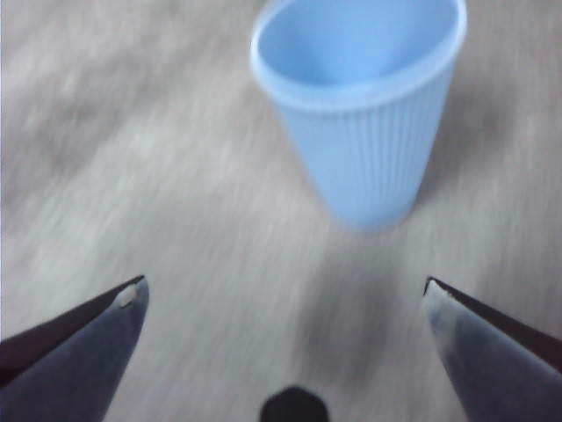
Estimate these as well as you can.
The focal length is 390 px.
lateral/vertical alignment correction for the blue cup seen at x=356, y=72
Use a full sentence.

In the wrist camera view, aligning the jaws with the blue cup seen at x=356, y=72 takes a move of 1.4 in right and 2.5 in up.

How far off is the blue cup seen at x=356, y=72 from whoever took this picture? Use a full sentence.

The blue cup seen at x=356, y=72 lies at roughly 8.2 in from the camera.

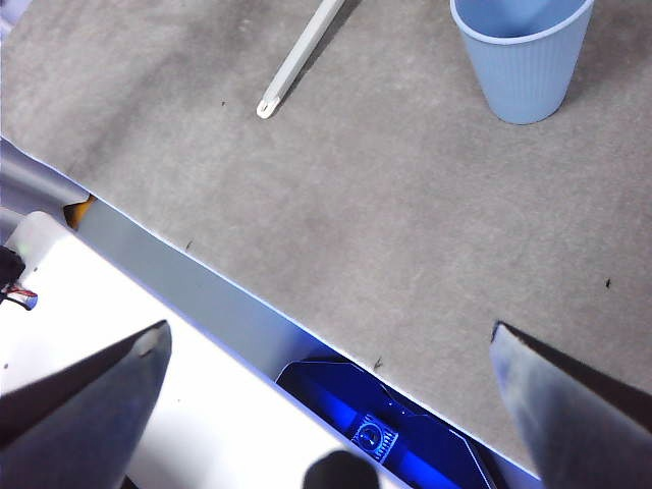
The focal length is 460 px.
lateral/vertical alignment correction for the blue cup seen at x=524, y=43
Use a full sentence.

In the wrist camera view, aligning the jaws with the blue cup seen at x=524, y=43 takes a move of 4.2 in right and 3.3 in up.

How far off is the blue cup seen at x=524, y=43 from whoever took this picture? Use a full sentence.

The blue cup seen at x=524, y=43 lies at roughly 10.1 in from the camera.

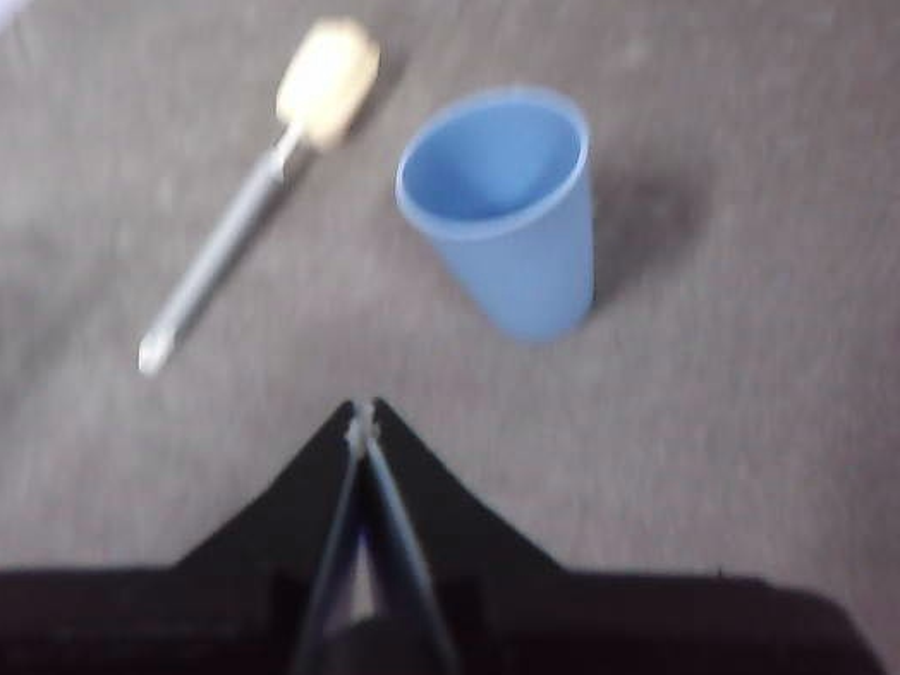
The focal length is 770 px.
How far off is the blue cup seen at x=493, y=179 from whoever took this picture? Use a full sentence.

The blue cup seen at x=493, y=179 lies at roughly 14.8 in from the camera.

